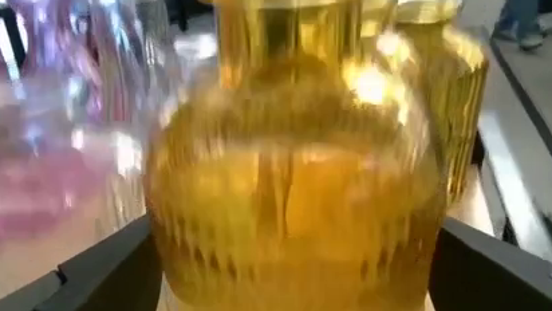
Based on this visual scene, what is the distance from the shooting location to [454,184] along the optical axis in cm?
20.7

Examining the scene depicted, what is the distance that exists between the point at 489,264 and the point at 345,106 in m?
0.039

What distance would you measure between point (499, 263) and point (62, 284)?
7.4 cm

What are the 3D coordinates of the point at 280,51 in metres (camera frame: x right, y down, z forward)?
(0.001, -0.017, 0.073)

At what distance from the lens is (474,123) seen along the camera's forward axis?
19.7cm

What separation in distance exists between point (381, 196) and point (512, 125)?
2877 mm

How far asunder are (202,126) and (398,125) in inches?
1.32

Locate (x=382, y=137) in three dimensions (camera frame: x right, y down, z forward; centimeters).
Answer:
(1.8, -0.3, 7.4)

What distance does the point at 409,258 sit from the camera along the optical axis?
8.1 cm

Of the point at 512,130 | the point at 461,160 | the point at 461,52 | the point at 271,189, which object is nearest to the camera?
the point at 271,189

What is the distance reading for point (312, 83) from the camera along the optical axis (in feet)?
0.243

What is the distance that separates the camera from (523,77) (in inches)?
129.21

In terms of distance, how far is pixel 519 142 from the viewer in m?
2.424

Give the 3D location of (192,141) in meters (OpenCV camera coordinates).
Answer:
(-0.015, -0.002, 0.075)

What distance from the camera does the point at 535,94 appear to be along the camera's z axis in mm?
2996

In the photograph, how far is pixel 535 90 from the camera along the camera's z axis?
304.3cm

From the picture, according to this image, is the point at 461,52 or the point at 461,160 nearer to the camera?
the point at 461,52

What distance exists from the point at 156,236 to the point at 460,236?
0.206 feet

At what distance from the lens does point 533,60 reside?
11.759ft

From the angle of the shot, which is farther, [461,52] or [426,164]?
[461,52]

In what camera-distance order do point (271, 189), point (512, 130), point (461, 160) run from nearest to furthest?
1. point (271, 189)
2. point (461, 160)
3. point (512, 130)

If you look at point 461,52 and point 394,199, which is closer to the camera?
point 394,199

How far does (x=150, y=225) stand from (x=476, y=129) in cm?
16.2
